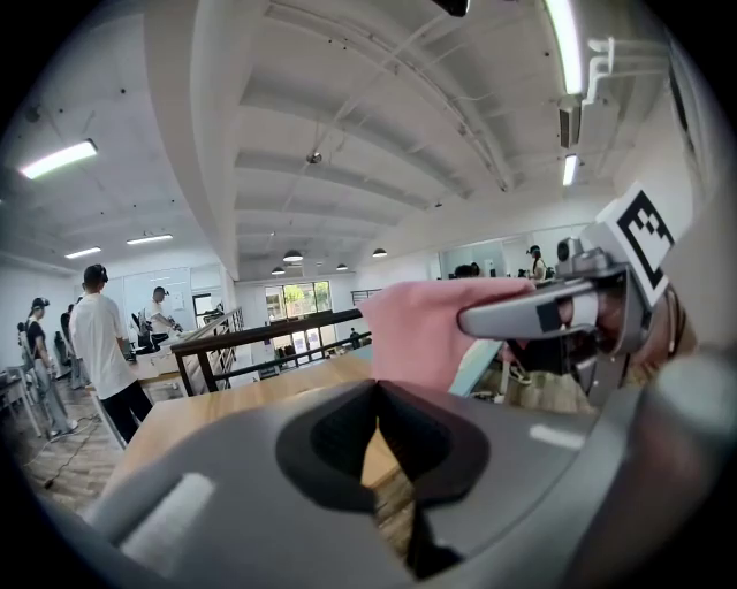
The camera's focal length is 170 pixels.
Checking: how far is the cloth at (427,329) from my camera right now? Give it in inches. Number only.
5.3
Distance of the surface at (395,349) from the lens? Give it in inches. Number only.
5.6
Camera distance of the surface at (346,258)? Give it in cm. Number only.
759.4
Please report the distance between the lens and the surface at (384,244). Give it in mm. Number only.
7217
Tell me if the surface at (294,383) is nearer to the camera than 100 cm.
yes
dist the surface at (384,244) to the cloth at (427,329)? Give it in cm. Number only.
741.0
